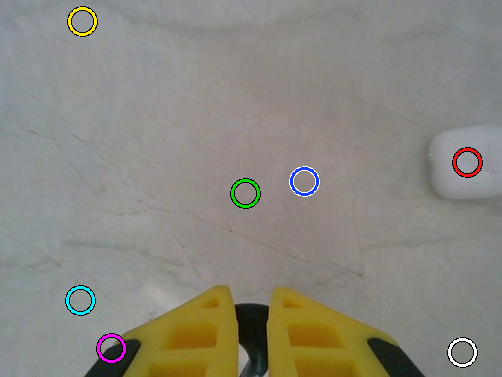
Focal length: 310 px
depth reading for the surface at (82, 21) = 0.253 m
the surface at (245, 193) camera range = 0.227 m
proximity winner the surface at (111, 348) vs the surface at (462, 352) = The surface at (111, 348)
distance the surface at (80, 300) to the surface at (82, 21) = 0.228 m
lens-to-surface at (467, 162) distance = 0.185 m
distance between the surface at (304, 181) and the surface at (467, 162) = 0.100 m
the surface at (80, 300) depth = 0.246 m
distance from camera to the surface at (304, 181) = 0.221 m
